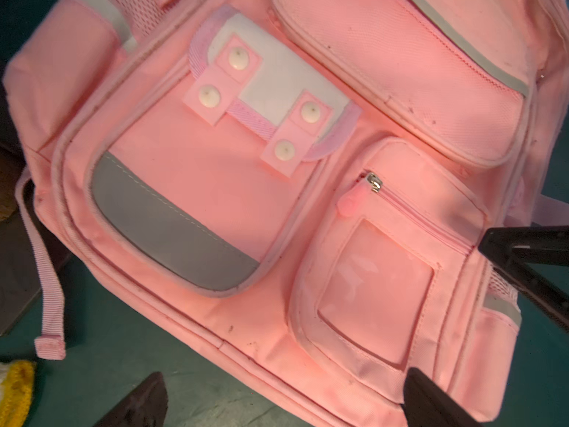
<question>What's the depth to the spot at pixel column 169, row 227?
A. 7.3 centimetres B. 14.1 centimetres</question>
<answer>B</answer>
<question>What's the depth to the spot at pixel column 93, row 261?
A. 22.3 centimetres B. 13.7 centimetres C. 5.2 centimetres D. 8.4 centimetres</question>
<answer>B</answer>
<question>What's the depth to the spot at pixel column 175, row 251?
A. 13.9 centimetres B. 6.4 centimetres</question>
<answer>A</answer>
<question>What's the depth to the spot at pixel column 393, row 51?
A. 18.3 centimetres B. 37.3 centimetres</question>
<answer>A</answer>
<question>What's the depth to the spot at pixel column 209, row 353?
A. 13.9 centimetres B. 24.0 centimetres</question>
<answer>A</answer>
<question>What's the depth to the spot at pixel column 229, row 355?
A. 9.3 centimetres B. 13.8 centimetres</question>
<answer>B</answer>
